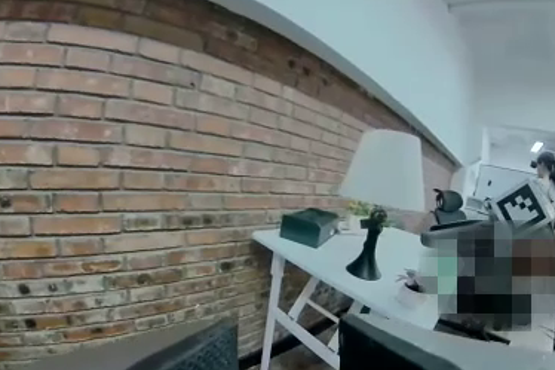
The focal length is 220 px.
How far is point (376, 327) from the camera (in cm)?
9.1
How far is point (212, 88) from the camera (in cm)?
61.6
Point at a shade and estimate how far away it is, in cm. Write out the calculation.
Position in the image: (386, 176)
Edge pixels: (352, 161), (422, 175)
Apparent size = sqrt((422 - 352)**2 + (175 - 161)**2) = 71 px
Actual size ~ 16.6 cm
Depth = focal length * actual size / apparent size = 220 * 16.6 / 71 = 51.4 cm
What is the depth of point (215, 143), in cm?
66.7
